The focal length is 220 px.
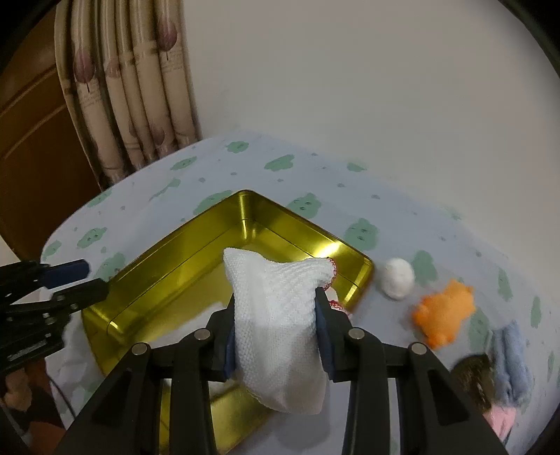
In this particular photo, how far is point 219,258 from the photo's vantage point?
23.8 centimetres

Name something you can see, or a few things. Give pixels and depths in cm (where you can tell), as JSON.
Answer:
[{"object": "gold tin", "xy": [168, 266], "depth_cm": 20.7}, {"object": "blue cloth", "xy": [511, 364]}, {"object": "table", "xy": [403, 217], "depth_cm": 28.6}, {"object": "orange plush", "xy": [445, 308], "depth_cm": 14.9}, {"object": "white ball", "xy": [398, 278], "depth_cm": 18.8}, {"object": "white knit cloth", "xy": [277, 315], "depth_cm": 10.4}]

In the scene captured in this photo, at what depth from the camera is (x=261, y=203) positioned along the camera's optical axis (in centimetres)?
24.0

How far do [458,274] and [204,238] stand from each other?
335mm

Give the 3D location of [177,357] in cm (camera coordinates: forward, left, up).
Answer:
(5.9, 3.5, -4.1)

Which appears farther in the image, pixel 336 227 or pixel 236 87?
pixel 236 87

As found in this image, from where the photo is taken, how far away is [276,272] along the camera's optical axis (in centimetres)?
12.3

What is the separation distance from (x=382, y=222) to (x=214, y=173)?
0.944 ft

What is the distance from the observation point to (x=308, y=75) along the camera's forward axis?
326 millimetres

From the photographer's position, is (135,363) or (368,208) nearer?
(135,363)

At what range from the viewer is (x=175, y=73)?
1.635 ft

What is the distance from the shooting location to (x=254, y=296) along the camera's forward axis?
0.106 meters

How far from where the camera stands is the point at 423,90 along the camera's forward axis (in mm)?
213

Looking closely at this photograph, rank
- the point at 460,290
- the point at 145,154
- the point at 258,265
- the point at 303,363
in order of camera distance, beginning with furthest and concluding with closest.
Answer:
the point at 145,154
the point at 460,290
the point at 258,265
the point at 303,363

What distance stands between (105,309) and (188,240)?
12.2 cm

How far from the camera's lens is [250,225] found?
0.266 metres

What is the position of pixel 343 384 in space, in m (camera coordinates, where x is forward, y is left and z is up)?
(0.146, -0.054, -0.125)

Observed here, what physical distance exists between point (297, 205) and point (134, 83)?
0.688 meters
